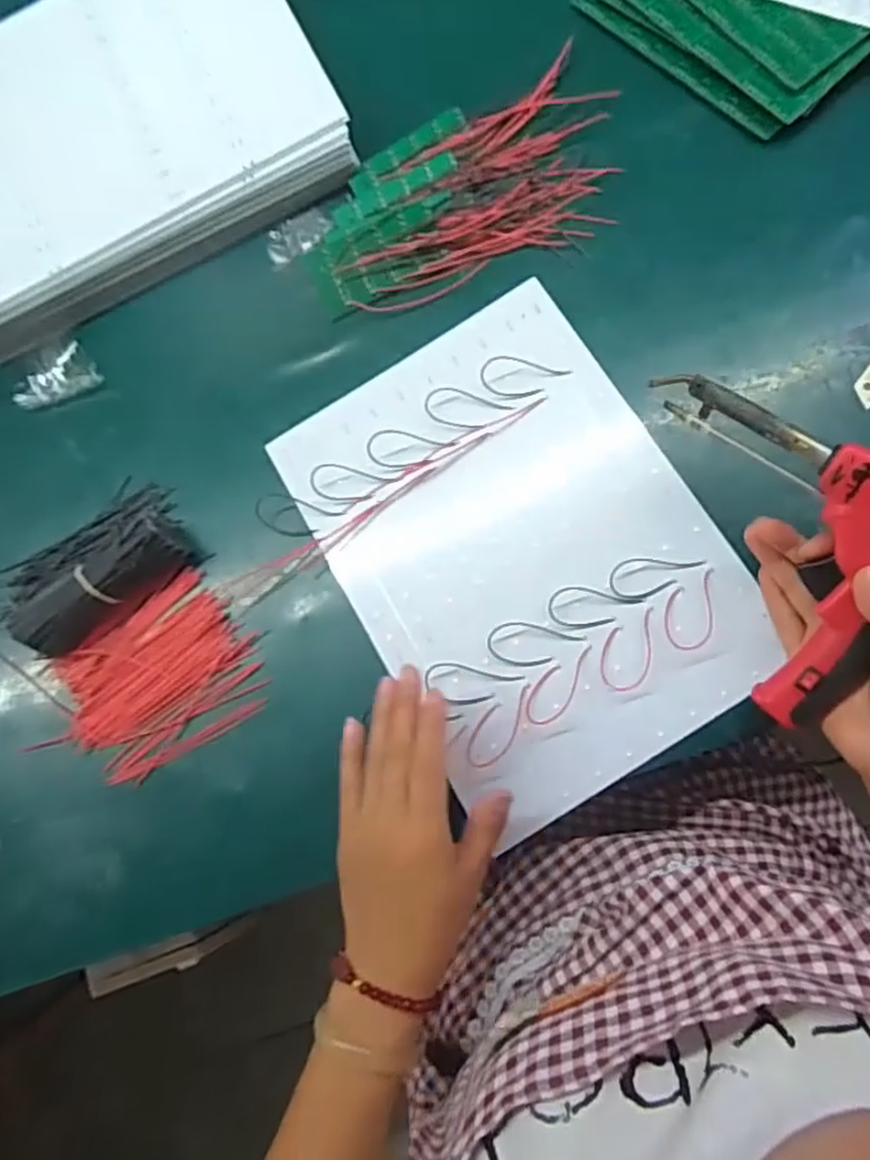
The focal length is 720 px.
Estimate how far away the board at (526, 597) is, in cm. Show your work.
Edges: (398, 361), (650, 761)
Real size ≈ 31.4 cm
Size in the image = √((650 - 398)² + (761 - 361)²) = 473 px
Distance from the camera = focal length × real size / size in the image = 720 × 31.4 / 473 = 47.8 cm
